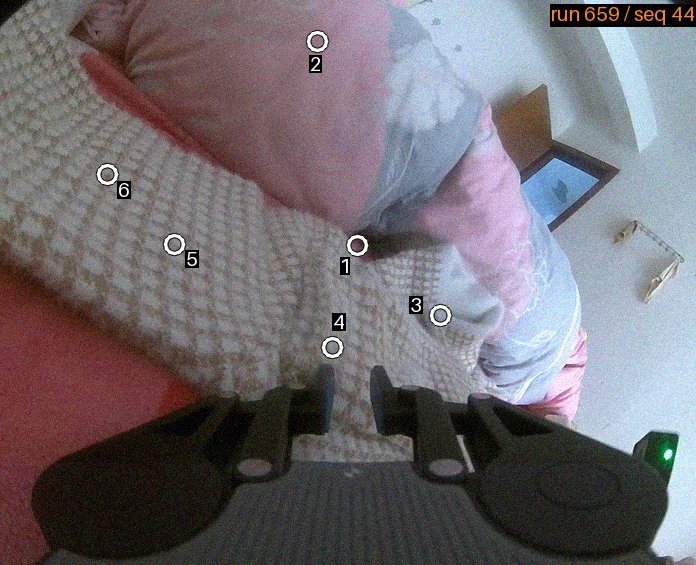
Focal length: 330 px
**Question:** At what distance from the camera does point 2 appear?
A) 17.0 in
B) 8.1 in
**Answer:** B)

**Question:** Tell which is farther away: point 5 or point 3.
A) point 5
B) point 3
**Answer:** B)

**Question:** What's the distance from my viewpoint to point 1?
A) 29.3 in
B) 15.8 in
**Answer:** B)

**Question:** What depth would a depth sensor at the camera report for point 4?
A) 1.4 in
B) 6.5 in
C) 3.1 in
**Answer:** B)

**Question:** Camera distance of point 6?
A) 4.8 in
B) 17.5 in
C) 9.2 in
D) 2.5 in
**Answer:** A)

